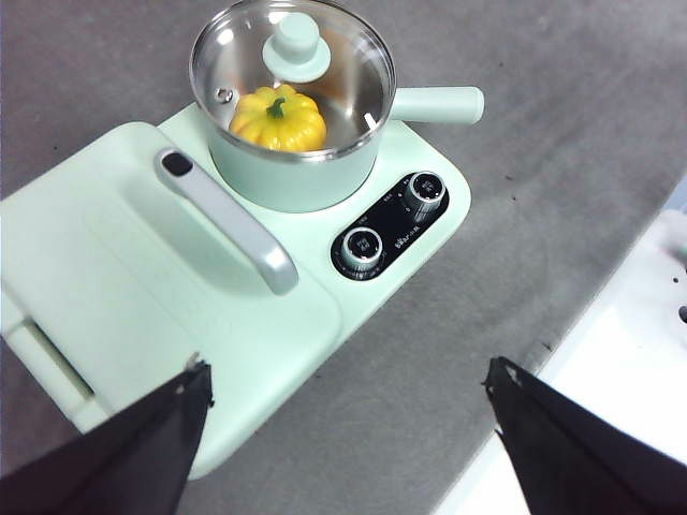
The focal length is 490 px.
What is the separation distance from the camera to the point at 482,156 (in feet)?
1.799

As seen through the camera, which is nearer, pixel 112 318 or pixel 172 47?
pixel 112 318

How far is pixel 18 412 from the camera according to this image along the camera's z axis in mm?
398

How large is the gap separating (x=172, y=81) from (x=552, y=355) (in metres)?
0.487

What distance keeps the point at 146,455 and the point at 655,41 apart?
78.6cm

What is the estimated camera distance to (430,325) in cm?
46.5

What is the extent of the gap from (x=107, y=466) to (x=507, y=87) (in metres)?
0.609

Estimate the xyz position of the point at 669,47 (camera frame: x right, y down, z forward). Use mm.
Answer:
(424, -281, 650)

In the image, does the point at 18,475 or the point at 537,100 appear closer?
the point at 18,475

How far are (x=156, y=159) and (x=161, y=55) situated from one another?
0.250m

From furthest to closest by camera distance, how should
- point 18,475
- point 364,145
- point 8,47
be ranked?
point 8,47, point 364,145, point 18,475

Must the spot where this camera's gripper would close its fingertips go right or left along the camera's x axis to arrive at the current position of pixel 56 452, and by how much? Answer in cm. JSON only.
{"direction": "left", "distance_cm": 5.0}

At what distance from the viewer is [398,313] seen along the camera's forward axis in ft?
1.528

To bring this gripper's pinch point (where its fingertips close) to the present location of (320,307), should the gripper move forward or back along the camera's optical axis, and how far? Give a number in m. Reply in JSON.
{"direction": "forward", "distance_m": 0.242}

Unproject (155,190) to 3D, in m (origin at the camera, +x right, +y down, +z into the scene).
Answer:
(-0.155, -0.053, 0.386)

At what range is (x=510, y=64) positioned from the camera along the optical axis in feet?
1.986

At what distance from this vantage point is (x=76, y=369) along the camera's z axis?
1.110ft

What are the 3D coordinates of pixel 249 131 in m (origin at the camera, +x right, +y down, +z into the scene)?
(-0.080, -0.100, 0.383)

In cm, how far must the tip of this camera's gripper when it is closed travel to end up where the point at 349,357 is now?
32.6

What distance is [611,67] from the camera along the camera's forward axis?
0.624m

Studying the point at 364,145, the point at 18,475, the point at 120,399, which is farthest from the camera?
the point at 364,145

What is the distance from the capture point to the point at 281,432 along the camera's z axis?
1.355ft

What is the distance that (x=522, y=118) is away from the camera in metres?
0.575

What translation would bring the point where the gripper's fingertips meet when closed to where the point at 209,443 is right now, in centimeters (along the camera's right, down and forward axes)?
(-9.5, 9.4, 20.2)

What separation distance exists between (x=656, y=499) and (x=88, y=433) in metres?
0.091

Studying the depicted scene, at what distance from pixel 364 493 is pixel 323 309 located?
16.2 cm
